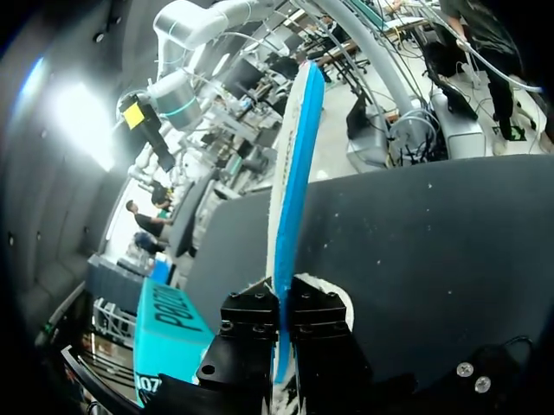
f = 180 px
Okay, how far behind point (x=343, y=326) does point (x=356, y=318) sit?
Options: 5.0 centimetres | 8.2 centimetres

8.2 centimetres

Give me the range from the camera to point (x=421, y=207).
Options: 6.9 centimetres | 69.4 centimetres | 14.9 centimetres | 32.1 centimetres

14.9 centimetres

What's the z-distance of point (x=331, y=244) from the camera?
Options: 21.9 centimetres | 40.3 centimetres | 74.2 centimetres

21.9 centimetres

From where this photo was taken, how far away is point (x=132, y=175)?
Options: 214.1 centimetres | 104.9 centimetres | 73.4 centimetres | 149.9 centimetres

104.9 centimetres

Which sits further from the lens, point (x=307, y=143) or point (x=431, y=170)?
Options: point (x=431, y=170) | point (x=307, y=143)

point (x=431, y=170)

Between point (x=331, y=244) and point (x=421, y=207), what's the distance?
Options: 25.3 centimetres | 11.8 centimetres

11.8 centimetres

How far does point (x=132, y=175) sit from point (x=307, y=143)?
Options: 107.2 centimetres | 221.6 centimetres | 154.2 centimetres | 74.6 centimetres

154.2 centimetres

